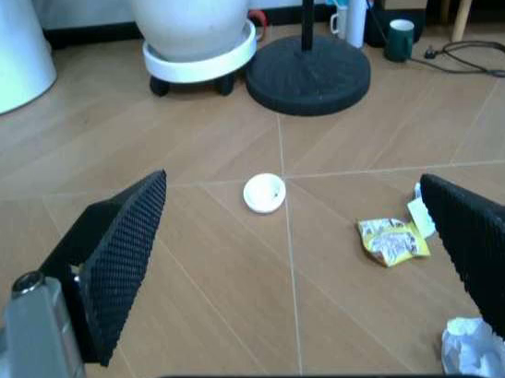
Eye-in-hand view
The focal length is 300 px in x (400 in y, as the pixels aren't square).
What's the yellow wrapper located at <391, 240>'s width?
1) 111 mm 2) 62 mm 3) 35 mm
1)
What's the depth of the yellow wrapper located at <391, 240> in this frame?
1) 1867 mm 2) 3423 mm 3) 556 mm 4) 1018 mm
3)
